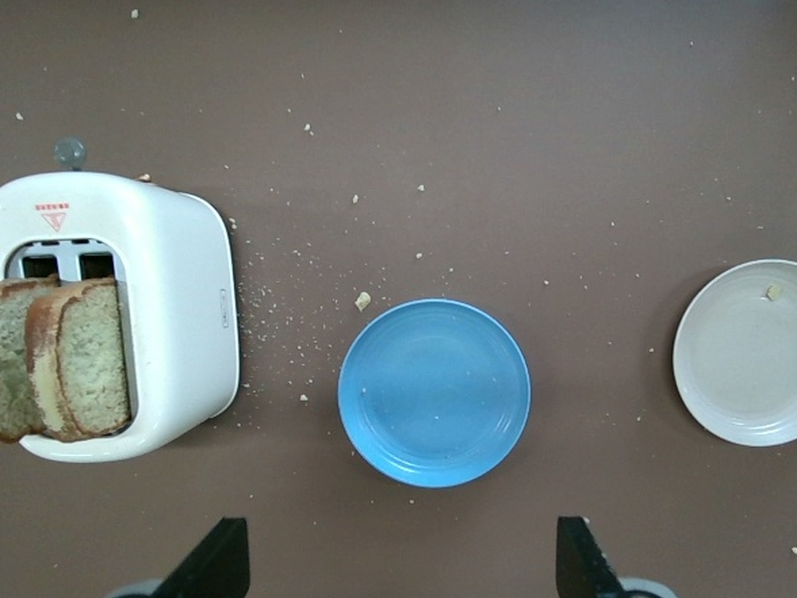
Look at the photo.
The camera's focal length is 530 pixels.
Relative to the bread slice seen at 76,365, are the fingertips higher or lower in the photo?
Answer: The fingertips are lower in the photo.
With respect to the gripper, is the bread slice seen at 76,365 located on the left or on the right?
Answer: Left!
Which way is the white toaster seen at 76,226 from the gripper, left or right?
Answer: Left, that's it.
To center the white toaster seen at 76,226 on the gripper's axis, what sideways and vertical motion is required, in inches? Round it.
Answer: It's 10 in left and 5 in up in the gripper's frame.
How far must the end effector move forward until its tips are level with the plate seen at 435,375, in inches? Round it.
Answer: Approx. 15 in.
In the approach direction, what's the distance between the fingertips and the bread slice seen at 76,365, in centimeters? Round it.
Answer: About 18 cm, forward only.
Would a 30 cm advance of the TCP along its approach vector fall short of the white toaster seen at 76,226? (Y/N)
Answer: N.
